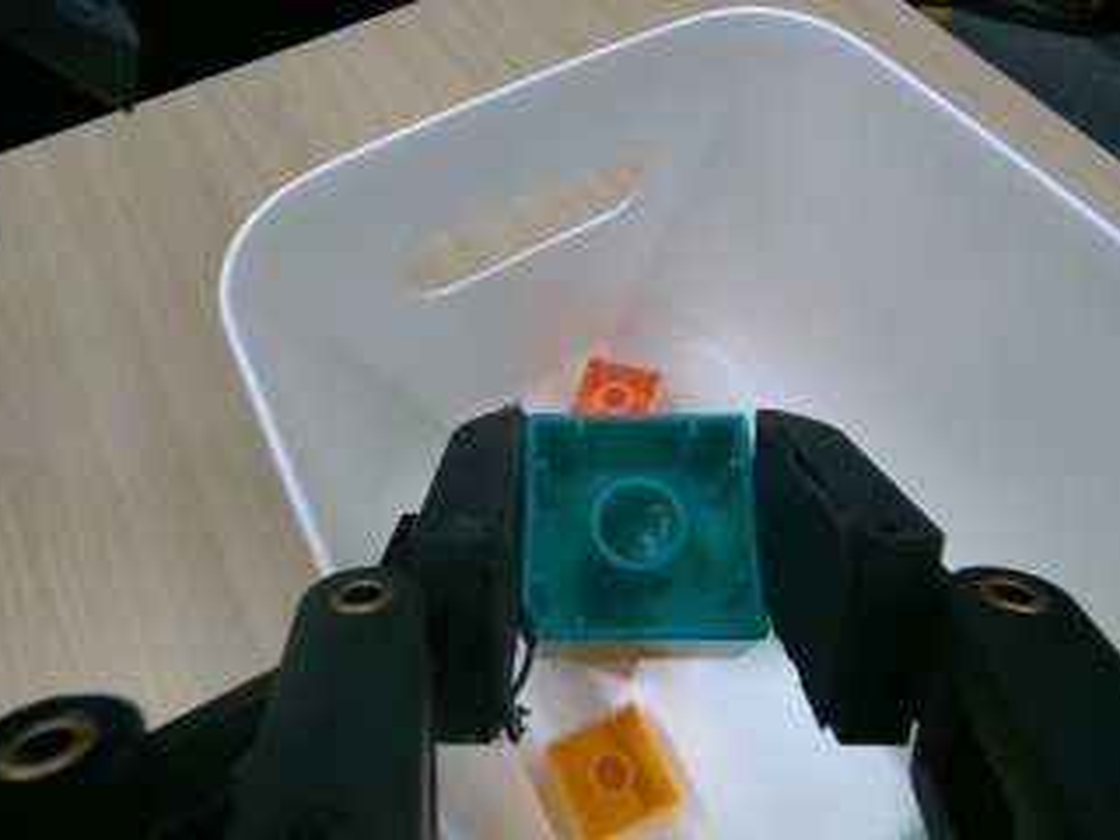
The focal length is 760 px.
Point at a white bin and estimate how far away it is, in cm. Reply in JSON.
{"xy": [953, 316], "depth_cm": 22.0}
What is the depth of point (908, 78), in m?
0.195
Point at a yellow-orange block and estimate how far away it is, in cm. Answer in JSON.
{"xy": [614, 754], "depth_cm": 23.4}
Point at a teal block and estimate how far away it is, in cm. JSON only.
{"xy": [638, 533], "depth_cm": 9.6}
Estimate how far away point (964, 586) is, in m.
0.068
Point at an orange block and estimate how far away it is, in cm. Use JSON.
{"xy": [617, 383], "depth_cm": 30.0}
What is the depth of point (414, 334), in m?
0.245
